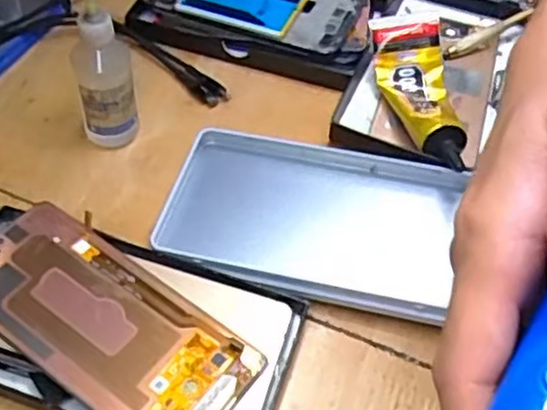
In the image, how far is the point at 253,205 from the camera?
433 mm

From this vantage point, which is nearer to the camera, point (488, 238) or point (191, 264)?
point (488, 238)

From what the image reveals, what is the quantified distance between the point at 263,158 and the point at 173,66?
0.107 metres

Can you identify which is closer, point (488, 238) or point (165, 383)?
point (488, 238)

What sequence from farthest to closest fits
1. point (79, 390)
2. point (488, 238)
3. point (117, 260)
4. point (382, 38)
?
point (382, 38) → point (117, 260) → point (79, 390) → point (488, 238)

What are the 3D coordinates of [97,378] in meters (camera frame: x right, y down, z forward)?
(-0.083, 0.081, 0.337)

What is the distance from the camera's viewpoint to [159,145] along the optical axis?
45.7cm

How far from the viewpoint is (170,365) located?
345mm

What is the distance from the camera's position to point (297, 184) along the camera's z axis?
44.2cm

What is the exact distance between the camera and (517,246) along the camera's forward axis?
20.8 cm

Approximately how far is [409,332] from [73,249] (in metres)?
0.183

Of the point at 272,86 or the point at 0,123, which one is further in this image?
the point at 272,86

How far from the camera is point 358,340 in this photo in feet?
1.248

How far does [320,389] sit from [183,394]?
0.229 feet

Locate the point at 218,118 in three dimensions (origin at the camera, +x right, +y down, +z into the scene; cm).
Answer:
(-3.7, -5.8, 48.0)

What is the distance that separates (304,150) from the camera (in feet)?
1.456

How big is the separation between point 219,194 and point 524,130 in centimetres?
24.5

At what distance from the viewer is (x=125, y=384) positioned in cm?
33.7

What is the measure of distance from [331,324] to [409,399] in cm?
5.5

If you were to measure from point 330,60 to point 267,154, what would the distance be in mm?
95

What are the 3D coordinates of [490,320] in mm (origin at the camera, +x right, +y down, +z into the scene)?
(62, 33, 208)

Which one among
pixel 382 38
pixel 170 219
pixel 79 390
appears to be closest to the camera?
pixel 79 390

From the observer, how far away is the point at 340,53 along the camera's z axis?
1.634ft
